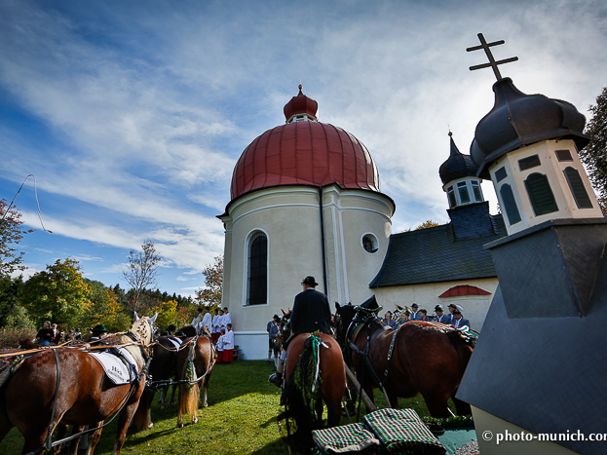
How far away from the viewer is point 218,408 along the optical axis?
5819mm

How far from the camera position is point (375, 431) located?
1.90 m

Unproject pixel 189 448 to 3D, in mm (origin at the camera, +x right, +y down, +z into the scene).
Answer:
(-1652, 3189, 4075)

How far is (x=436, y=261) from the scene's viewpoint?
13396 millimetres

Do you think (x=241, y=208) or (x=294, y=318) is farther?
(x=241, y=208)

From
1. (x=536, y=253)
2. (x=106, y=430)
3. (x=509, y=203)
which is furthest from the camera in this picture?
(x=106, y=430)

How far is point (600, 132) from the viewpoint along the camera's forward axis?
38.1 feet

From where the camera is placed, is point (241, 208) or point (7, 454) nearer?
point (7, 454)

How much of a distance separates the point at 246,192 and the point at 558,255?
13.3 meters

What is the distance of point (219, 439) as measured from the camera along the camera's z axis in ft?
14.2

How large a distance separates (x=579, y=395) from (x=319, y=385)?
2.24m

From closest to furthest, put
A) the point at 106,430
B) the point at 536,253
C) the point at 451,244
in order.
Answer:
the point at 536,253, the point at 106,430, the point at 451,244

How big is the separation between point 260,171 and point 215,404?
11489 mm

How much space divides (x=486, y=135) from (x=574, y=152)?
2.34 feet

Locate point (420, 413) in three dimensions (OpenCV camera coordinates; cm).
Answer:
(212, 339, 532)

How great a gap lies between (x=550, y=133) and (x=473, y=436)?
2.77 m

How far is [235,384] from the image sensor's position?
8.04 metres

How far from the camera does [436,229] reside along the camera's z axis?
50.9 ft

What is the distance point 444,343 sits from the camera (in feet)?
11.9

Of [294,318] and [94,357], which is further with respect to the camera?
[294,318]

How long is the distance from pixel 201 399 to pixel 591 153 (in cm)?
1619

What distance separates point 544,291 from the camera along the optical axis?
7.28 ft

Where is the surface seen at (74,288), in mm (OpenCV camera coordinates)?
(-20168, 5383, 24448)
